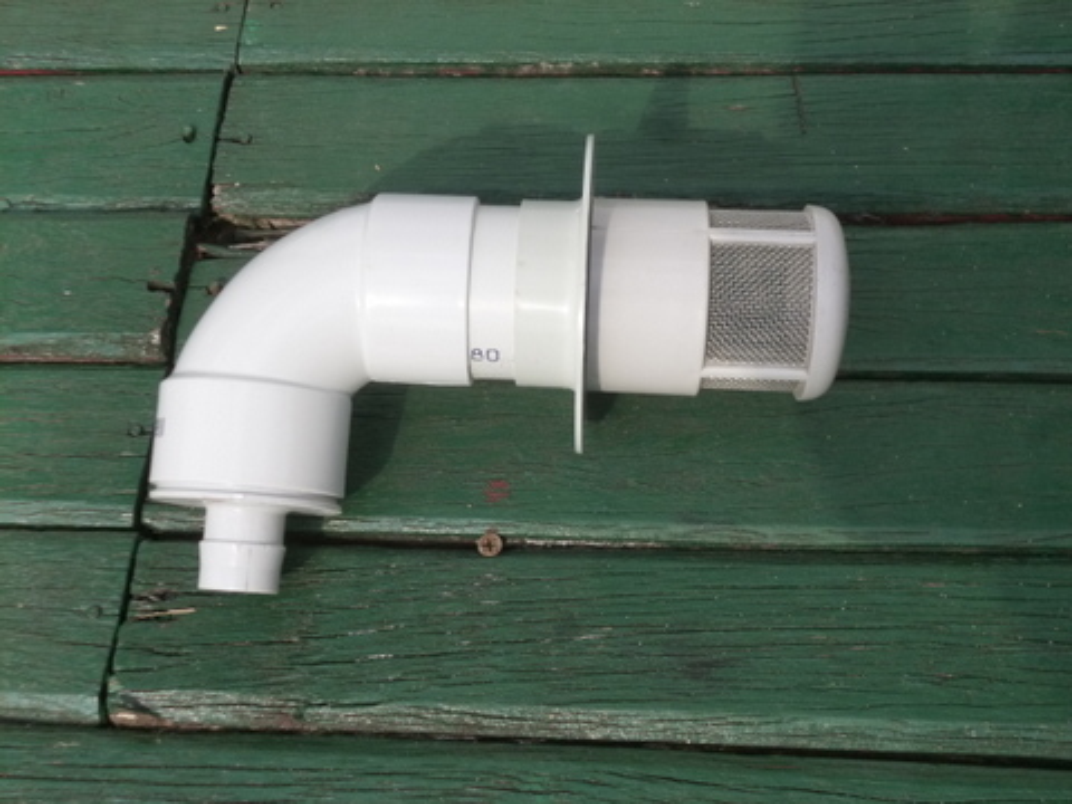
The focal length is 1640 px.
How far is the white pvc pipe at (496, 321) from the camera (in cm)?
71.2
